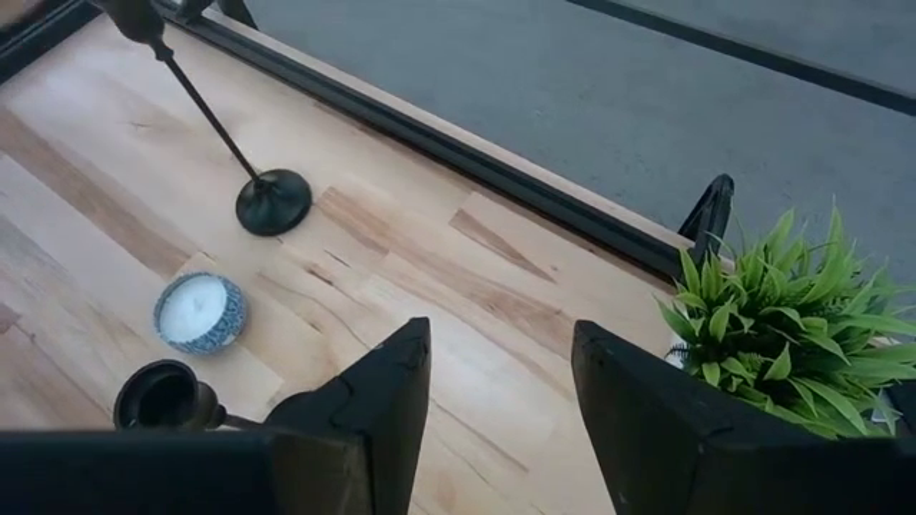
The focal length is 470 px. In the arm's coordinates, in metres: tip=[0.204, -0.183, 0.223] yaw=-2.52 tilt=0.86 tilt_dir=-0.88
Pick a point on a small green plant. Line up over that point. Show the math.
Small green plant: at (780, 329)
Going straight down, the gripper lands at: (503, 449)
Error right in the image ≈ 0.128 m
Error up in the image ≈ 0.036 m
Image right, in the arm's axes = (cos(yaw), sin(yaw)) = (cos(-2.52), sin(-2.52)) = (-0.813, -0.582)
Image up, in the arm's axes = (-sin(yaw), cos(yaw)) = (0.582, -0.813)
Move = error right × image right + error up × image up = 0.128 × (-0.813, -0.582) + 0.036 × (0.582, -0.813) = (-0.083, -0.104) m
Target = tip + move = (0.204, -0.183) + (-0.083, -0.104) = (0.121, -0.287) m
Distance to move = √((-0.083)² + (-0.104)²) = 0.133 m
Already lined up (within 0.02 m)? 0.133 ≥ 0.02, so no
